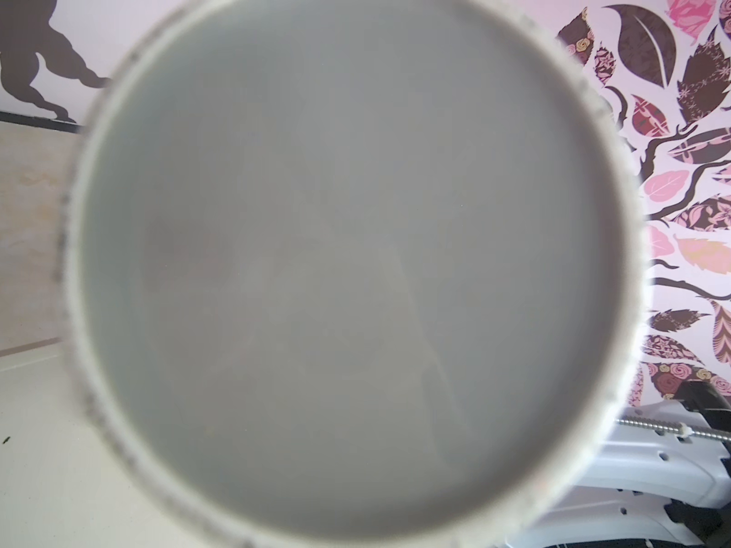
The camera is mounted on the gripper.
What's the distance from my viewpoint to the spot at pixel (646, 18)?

Roughly 516 millimetres

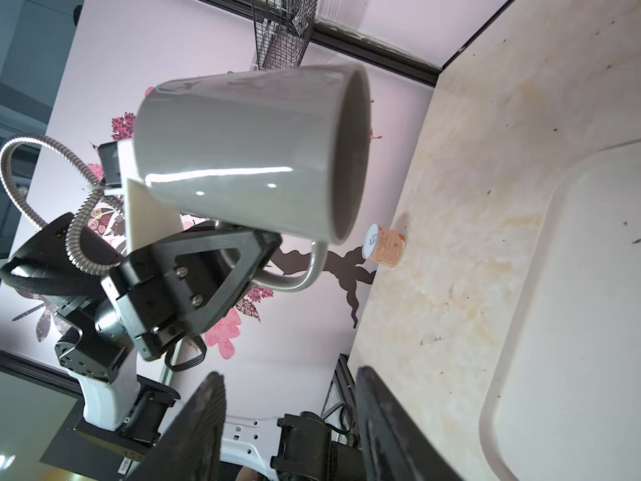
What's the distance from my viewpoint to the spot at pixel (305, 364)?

Roughly 751 millimetres

